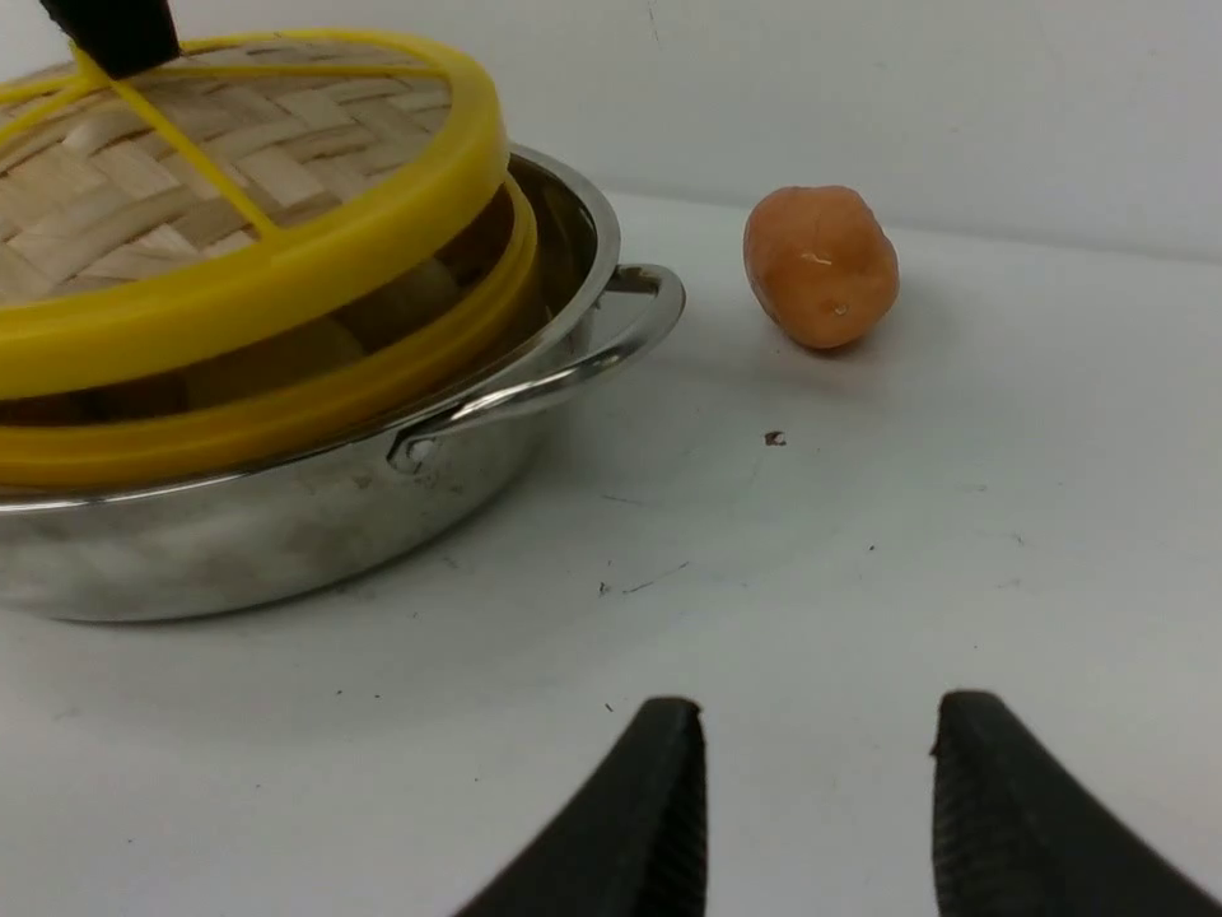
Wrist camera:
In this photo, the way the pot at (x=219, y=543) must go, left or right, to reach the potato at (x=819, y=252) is right.
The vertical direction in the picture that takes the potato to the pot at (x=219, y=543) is down.
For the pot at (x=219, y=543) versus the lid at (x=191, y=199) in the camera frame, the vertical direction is down.
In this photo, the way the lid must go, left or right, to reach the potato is right.
